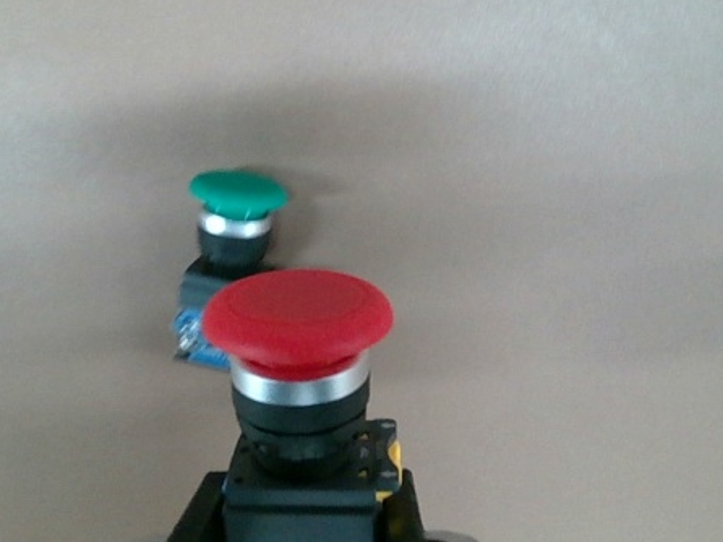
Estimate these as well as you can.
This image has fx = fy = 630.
Input: what depth is pixel (x=294, y=262) at
A rough figure will do.
Output: Roughly 0.27m
Input: Could you tell me how far apart pixel (x=294, y=262) and the red button at (x=295, y=322) really are? A rough figure will do.
Output: Roughly 0.15m
Input: What is the Euclidean distance between pixel (x=380, y=440) and pixel (x=681, y=508)? A rough figure will do.
Output: Roughly 0.21m
Input: Find the distance between pixel (x=101, y=387) and the camera. A rough figure will do.
Output: Roughly 0.30m
Input: Could you check which is nearer to the camera, pixel (x=380, y=440) or the red button at (x=295, y=322)?
Output: The red button at (x=295, y=322)
